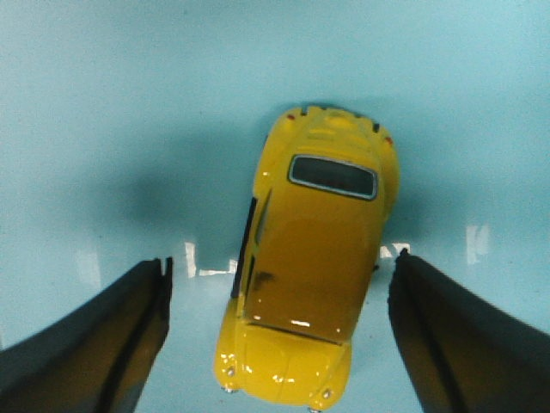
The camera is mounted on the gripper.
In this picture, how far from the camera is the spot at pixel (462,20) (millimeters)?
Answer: About 151 millimeters
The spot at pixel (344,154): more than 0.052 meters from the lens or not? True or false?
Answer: True
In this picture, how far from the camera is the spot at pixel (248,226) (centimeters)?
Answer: About 15.7 centimeters
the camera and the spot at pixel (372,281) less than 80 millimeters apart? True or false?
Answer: False
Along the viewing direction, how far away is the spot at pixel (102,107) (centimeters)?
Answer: About 15.9 centimeters
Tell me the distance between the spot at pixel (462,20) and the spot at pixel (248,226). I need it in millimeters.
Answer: About 107 millimeters
